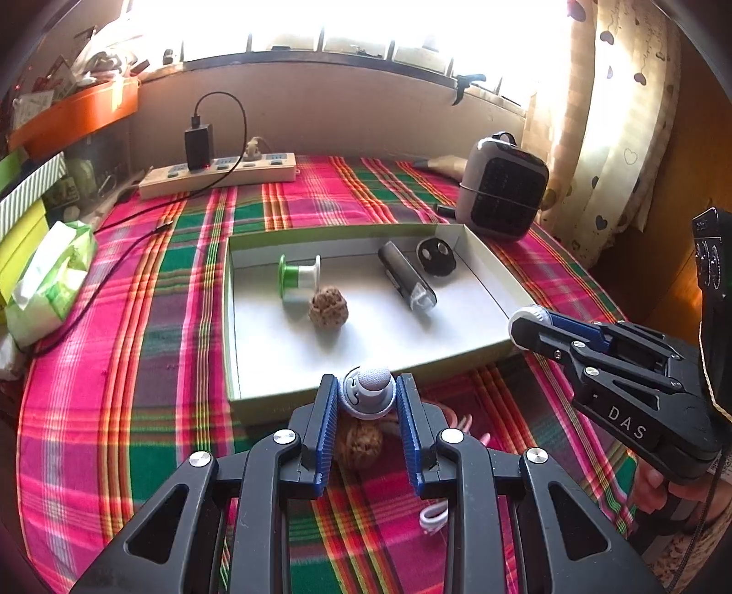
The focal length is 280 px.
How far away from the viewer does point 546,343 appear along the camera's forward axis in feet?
0.427

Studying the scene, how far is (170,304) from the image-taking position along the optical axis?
0.192 metres

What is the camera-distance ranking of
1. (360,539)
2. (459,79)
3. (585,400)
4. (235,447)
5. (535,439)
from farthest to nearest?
1. (459,79)
2. (535,439)
3. (235,447)
4. (360,539)
5. (585,400)

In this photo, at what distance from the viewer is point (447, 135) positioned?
1.721 feet

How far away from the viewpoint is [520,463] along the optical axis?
0.207ft

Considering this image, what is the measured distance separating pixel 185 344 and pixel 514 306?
276 mm

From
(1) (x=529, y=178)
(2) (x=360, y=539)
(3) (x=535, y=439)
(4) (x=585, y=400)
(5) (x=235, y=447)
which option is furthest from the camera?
(1) (x=529, y=178)

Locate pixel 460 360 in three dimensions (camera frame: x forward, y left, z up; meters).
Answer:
(0.170, -0.060, -0.031)

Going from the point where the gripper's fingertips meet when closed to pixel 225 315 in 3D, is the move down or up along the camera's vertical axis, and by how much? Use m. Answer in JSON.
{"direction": "up", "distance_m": 0.032}

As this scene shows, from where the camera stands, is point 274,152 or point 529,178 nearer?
point 529,178

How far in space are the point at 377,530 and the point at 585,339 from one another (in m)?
0.153

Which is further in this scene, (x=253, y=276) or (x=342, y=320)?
(x=253, y=276)

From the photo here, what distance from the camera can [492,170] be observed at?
284 millimetres

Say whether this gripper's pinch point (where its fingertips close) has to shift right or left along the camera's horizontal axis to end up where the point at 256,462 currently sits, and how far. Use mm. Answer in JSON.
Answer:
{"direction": "left", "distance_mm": 29}

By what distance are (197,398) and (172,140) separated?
52.6 cm

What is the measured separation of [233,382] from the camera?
0.139 m

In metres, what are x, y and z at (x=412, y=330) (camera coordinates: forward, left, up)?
(0.216, -0.036, -0.015)

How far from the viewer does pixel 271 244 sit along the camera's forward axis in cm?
22.5

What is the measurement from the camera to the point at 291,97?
1.339 feet

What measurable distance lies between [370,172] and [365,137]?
0.394 feet

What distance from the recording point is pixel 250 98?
0.385 m

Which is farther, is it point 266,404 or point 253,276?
point 253,276

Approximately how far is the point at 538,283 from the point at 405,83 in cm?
46.3

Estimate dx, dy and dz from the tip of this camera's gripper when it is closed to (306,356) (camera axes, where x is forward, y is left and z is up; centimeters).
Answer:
(5.3, 3.9, 0.4)

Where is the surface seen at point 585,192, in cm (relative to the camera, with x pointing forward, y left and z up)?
(60.7, -66.9, 36.0)

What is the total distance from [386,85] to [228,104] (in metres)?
0.309

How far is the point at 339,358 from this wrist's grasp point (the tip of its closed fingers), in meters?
0.060
